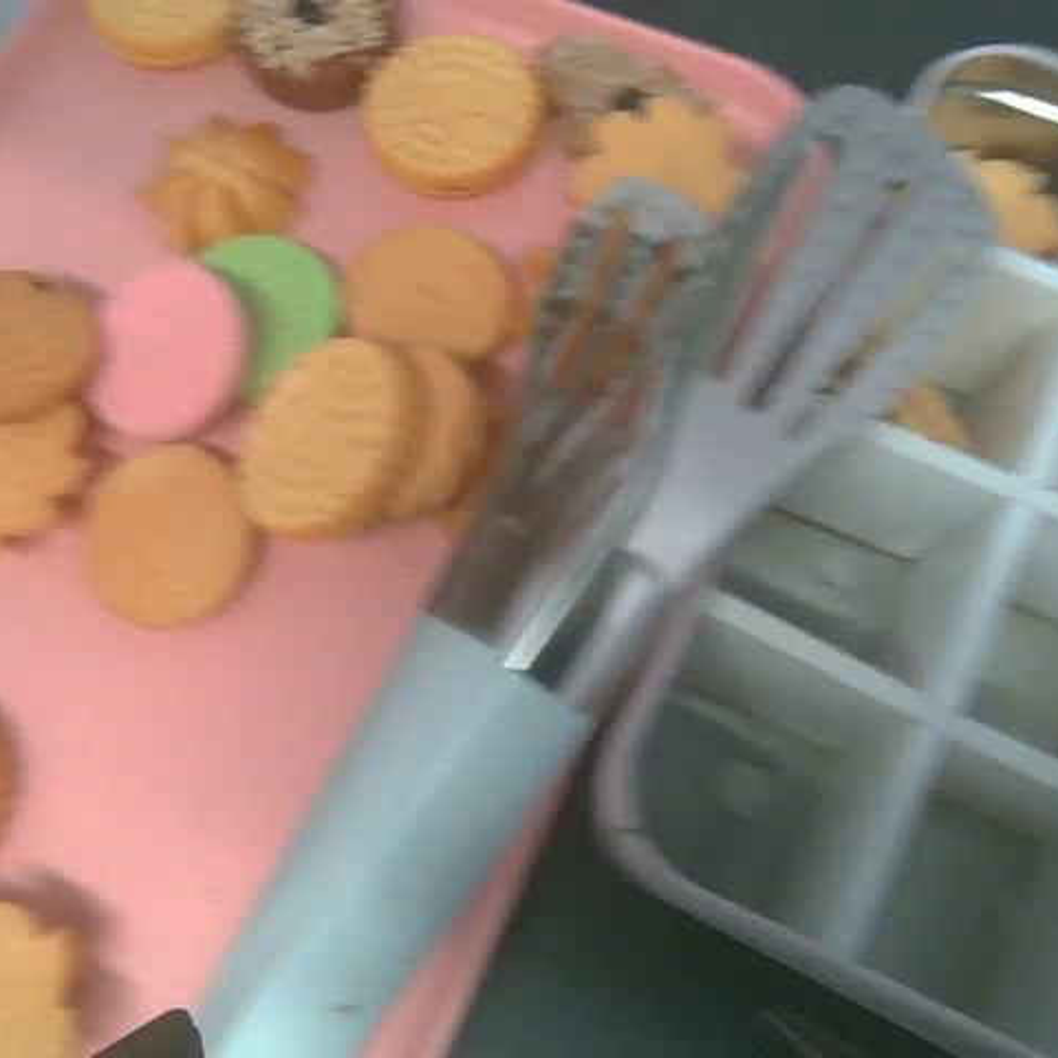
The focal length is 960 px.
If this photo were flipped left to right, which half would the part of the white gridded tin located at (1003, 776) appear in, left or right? Left.
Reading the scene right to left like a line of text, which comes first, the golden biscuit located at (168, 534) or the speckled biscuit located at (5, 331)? The golden biscuit.
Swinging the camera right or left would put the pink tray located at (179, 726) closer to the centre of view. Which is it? Left.
